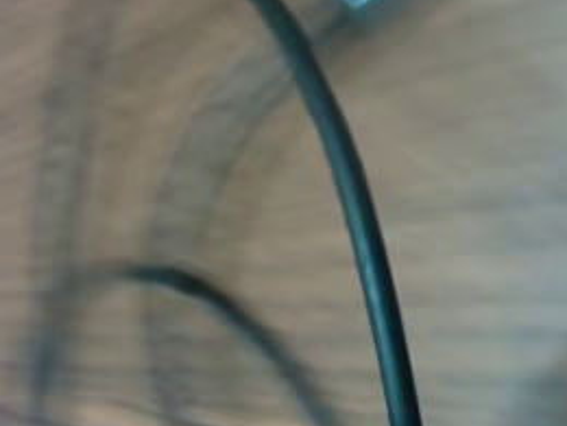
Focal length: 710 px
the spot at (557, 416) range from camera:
12.8 cm
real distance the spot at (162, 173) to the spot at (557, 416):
12.2 cm
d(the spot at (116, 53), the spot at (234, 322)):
8.5 cm
